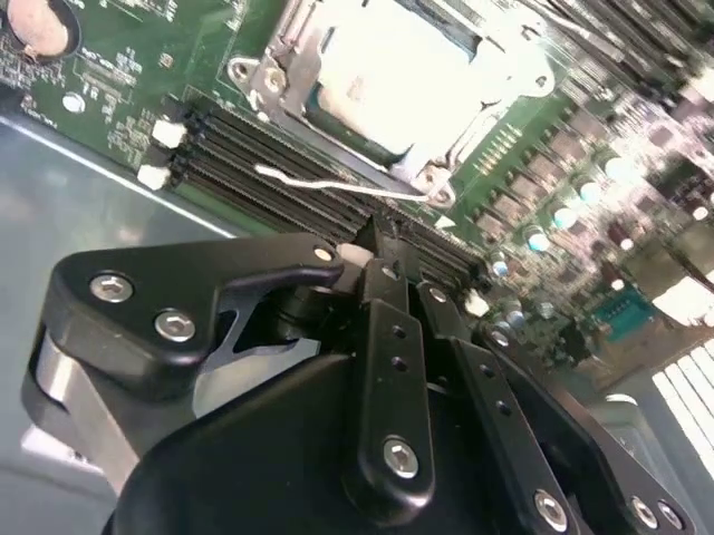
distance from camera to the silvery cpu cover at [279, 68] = 15.6 centimetres
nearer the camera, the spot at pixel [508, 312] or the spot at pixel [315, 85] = the spot at pixel [315, 85]
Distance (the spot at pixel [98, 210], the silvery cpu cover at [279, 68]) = 8.7 centimetres
